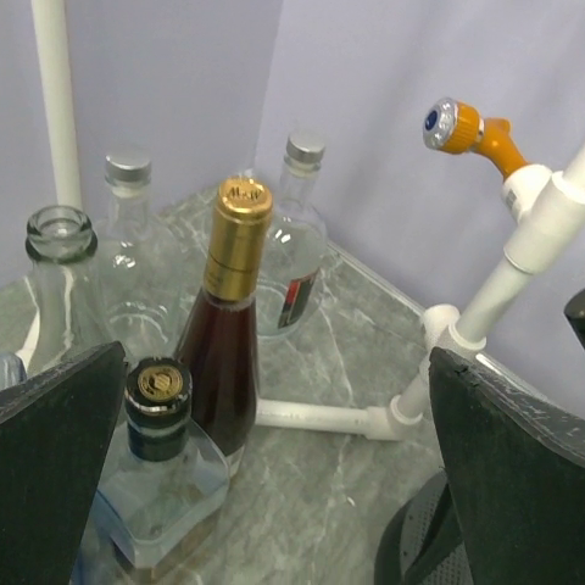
Forward distance along the approach axis, fingertips to the bottle @ (217, 354) (mm)?
=> 93 mm.
how much to nudge the hand left or right for the bottle @ (217, 354)
Measure in mm.
=> Left by 43 mm.
